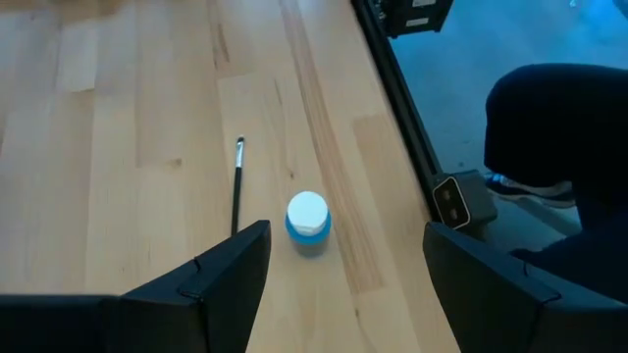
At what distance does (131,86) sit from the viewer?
0.37 meters

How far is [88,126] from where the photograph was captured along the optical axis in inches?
13.77

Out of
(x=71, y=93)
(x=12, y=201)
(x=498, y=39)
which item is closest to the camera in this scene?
(x=12, y=201)

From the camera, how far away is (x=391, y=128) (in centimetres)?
35.4

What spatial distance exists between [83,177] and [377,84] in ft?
1.10

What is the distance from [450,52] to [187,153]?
1.43 meters

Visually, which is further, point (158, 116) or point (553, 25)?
point (553, 25)

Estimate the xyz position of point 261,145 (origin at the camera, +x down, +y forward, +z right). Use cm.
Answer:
(-3.7, 34.3, -6.0)

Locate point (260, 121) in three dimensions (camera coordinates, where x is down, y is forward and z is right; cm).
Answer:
(-6.5, 35.5, -6.3)

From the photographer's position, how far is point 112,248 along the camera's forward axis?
11.79 inches

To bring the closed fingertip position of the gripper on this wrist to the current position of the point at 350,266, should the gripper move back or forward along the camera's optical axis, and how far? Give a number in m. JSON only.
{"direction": "forward", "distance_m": 0.187}

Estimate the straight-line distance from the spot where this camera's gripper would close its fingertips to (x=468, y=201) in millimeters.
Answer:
190

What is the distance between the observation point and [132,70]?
1.248ft

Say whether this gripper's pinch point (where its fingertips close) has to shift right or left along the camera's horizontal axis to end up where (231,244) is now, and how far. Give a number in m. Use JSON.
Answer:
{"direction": "left", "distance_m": 0.033}

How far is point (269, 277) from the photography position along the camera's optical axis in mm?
291

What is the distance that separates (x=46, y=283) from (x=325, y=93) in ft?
1.09

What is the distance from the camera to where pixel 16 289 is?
285 millimetres

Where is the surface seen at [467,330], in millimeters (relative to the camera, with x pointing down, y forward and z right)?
(39, 81, 39)

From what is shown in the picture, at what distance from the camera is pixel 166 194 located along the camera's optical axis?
0.32m

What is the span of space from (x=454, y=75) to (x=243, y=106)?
1274mm

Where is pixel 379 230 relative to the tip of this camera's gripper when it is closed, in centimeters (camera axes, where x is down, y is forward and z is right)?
(3.1, 20.0, 5.1)

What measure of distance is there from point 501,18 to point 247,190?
1728mm

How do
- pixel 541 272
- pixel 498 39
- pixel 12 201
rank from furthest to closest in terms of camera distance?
1. pixel 498 39
2. pixel 12 201
3. pixel 541 272

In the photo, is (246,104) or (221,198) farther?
(246,104)

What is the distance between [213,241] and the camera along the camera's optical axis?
303 mm

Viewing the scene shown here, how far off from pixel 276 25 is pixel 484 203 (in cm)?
32.8

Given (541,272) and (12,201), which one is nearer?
(541,272)
